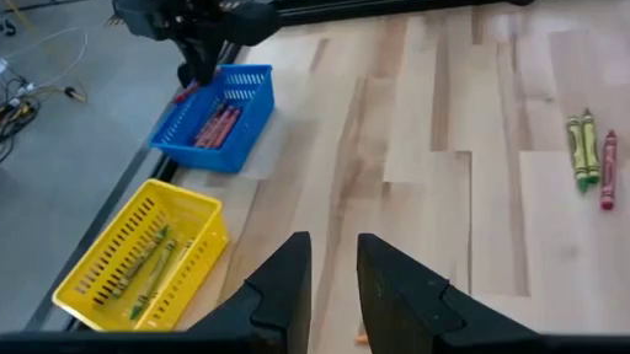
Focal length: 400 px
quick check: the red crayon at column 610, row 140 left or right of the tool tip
Right, as far as I can tell.
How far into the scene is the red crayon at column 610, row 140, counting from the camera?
Its depth is about 37 cm.
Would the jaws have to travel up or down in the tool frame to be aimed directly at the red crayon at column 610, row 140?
It's down in the gripper's frame.
